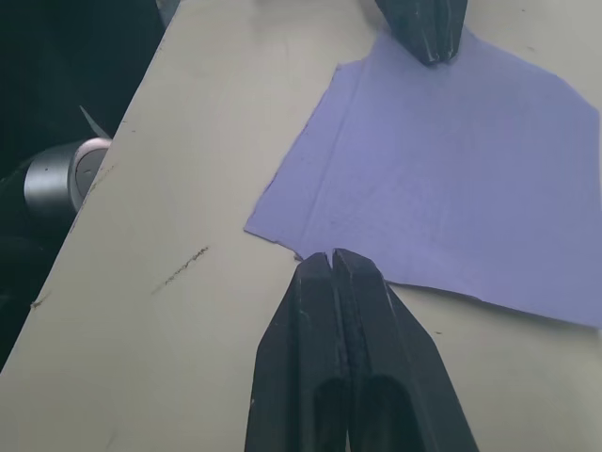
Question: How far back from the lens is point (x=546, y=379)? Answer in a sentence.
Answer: Its depth is about 90 mm.

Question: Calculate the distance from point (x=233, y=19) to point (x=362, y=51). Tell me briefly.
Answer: About 66 mm, straight-line.

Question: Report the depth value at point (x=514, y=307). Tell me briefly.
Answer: Roughly 97 mm.

